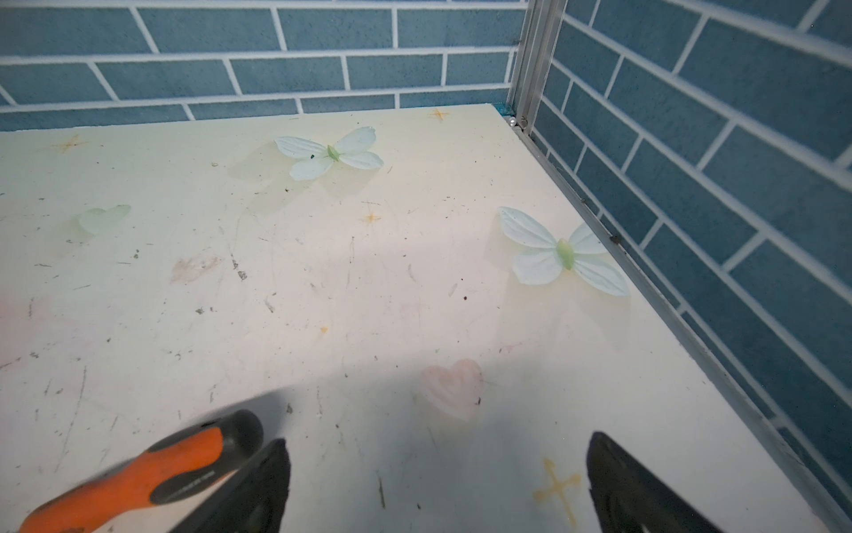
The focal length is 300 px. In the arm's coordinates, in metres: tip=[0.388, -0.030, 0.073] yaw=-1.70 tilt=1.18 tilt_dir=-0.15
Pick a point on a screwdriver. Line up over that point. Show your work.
Screwdriver: at (182, 465)
Where the gripper would land: (424, 481)
Offset right in the picture ≈ -0.100 m
Offset up in the picture ≈ 0.003 m
Picture right, in the arm's axes = (cos(yaw), sin(yaw)) = (cos(-1.70), sin(-1.70)) = (-0.129, -0.992)
Picture up, in the arm's axes = (-sin(yaw), cos(yaw)) = (0.992, -0.129)
Move = offset right × picture right + offset up × picture up = -0.100 × (-0.129, -0.992) + 0.003 × (0.992, -0.129) = (0.016, 0.099) m
Target = tip + move = (0.388, -0.030) + (0.016, 0.099) = (0.404, 0.069) m
Length of the move = √(0.016² + 0.099²) = 0.100 m
Lined up before the move (within 0.02 m)? 0.100 ≥ 0.02, so no
